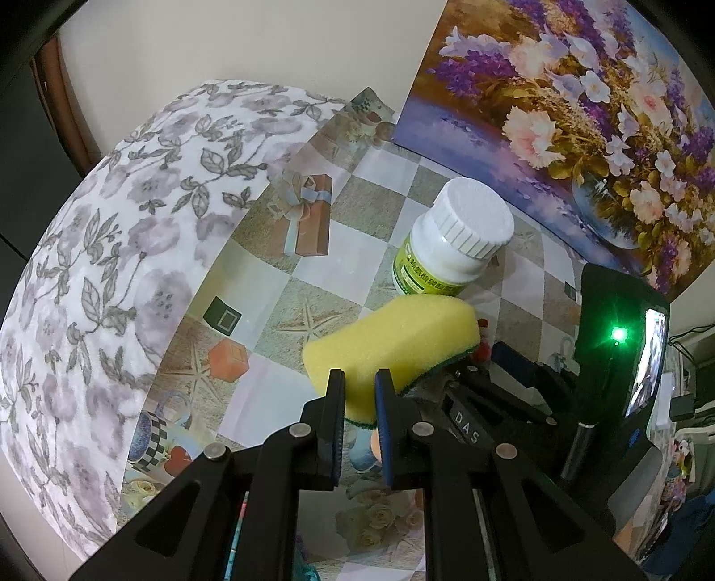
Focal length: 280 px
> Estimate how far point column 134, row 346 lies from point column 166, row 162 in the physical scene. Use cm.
22.1 cm
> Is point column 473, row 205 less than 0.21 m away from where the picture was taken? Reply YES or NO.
YES
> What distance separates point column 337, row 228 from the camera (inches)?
9.3 in
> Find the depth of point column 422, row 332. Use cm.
14.1 cm
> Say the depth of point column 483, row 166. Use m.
0.280 m
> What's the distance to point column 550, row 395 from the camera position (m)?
0.154 m
